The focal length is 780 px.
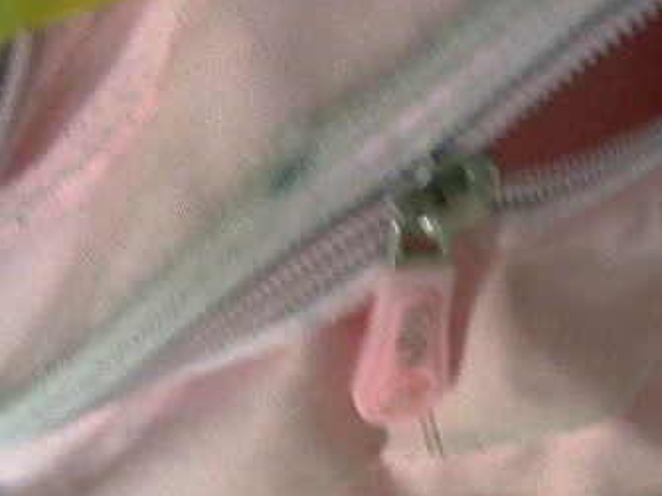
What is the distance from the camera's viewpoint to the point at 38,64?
11.8 cm

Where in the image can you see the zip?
(410, 336)

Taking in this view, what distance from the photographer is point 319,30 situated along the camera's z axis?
0.10m

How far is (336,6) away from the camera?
0.341ft

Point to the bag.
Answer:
[174,400]

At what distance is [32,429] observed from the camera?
13.9 centimetres
